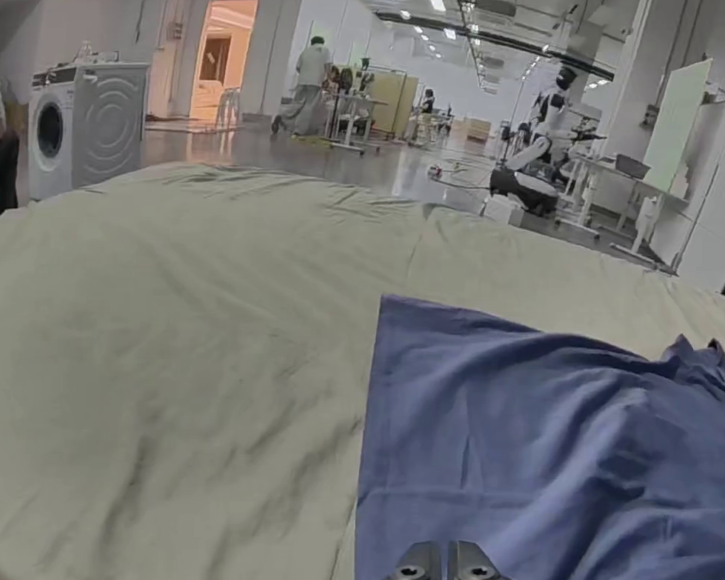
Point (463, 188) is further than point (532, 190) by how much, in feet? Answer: 2.3 feet.
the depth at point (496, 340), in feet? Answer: 1.5 feet.
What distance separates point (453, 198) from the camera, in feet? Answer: 13.2 feet.
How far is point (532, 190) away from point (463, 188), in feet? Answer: 2.9 feet.
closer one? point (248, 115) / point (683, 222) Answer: Point (683, 222).
